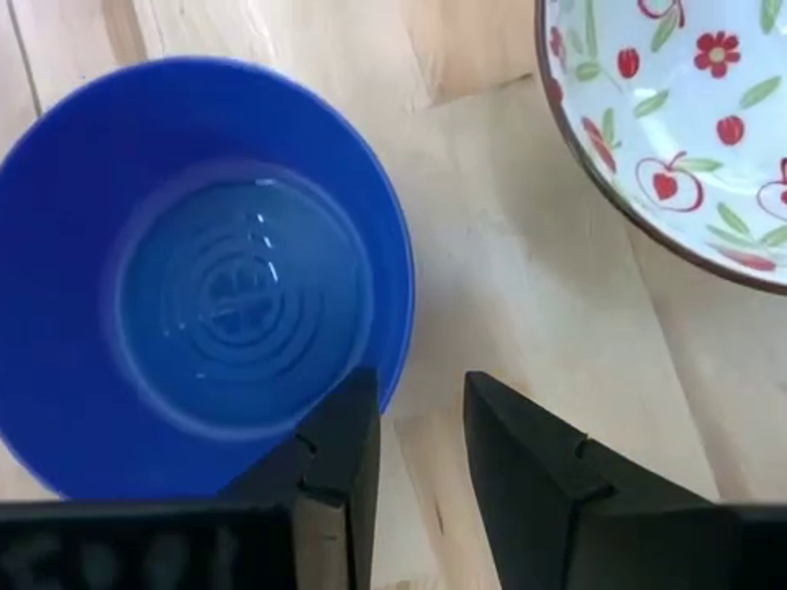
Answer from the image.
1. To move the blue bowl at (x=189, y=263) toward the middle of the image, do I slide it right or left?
Right
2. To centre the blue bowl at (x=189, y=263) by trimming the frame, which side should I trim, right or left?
Right
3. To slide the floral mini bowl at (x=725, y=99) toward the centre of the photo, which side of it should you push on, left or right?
Right
